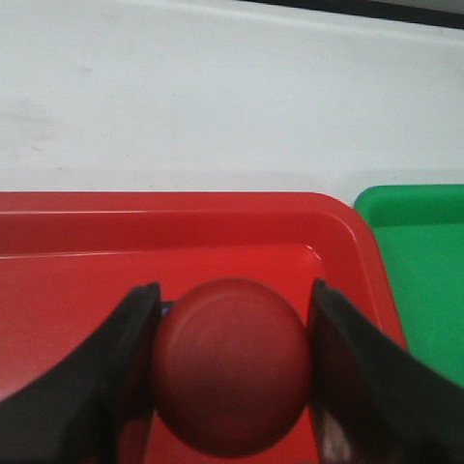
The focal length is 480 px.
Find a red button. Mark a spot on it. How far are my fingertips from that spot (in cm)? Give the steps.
Where the fingertips would meet: pixel (230, 347), depth ≈ 11.6 cm
Red button: pixel (233, 362), depth ≈ 9.5 cm
Ahead = object depth - fingertip depth = 9.5 - 11.6 = -2.1 cm
Right of the fingertips ≈ 0.1 cm
Down from the fingertips ≈ -0.3 cm
Distance = √(ahead² + right² + down²) = √((-2.1)² + 0.1² + (-0.3)²) = 2.1 cm
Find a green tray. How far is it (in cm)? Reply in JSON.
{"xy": [460, 246], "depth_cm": 35.1}
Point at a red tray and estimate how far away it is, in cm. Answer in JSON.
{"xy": [26, 271], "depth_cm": 24.7}
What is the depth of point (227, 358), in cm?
9.5
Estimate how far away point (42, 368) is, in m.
0.231
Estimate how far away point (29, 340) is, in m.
0.234
